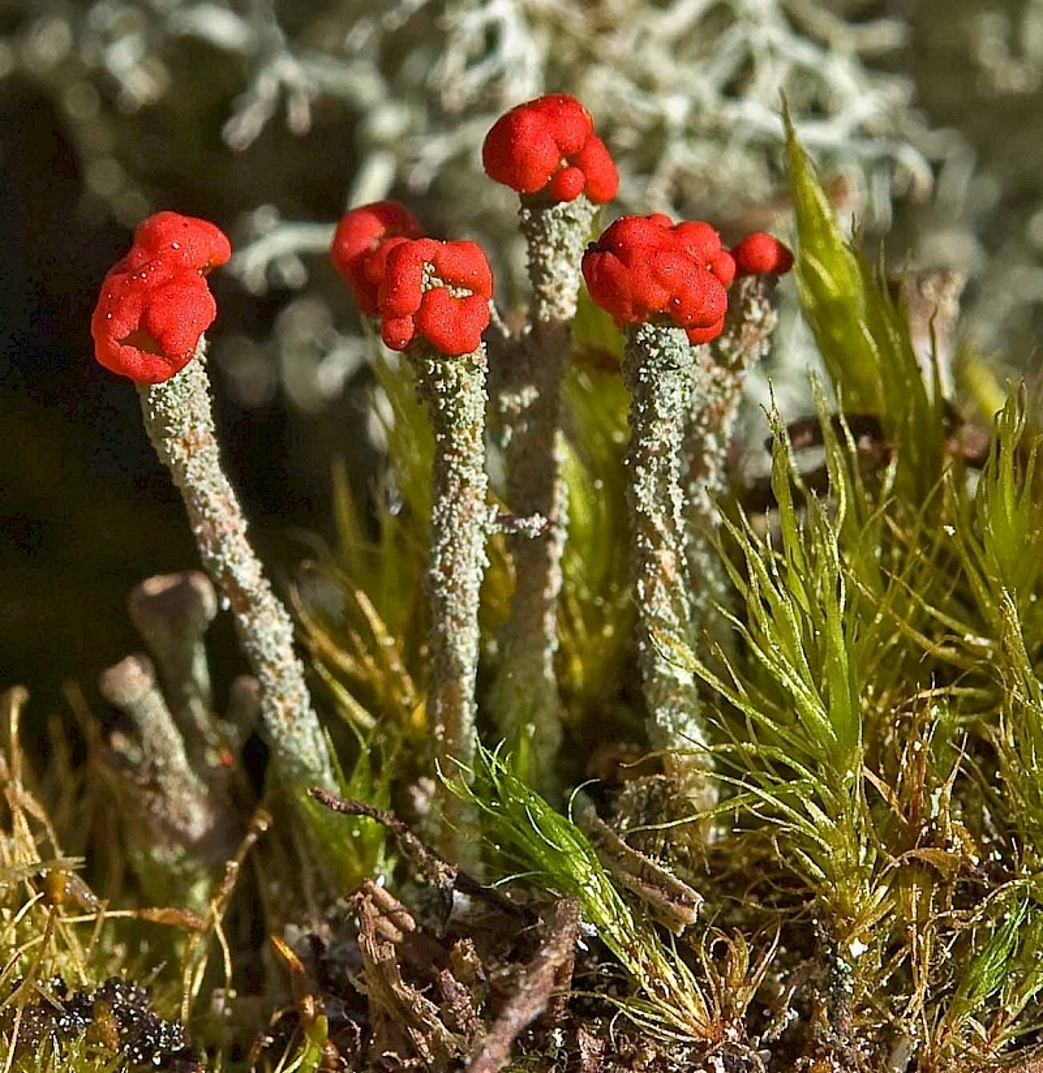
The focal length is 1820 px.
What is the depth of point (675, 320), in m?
0.056
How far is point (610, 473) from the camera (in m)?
0.072
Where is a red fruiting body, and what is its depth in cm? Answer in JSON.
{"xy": [158, 297], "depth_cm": 5.4}
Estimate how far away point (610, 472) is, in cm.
7.2
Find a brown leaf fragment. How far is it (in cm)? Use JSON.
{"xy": [643, 876], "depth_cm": 5.8}
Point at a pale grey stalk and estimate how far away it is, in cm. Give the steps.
Position in the image: (539, 489)
Edge pixels: (528, 781), (549, 207)
Apparent size = sqrt((549 - 528)**2 + (781 - 207)**2) = 574 px
Actual size ~ 2.0 cm
Depth = focal length * actual size / apparent size = 1820 * 2.0 / 574 = 6.3 cm
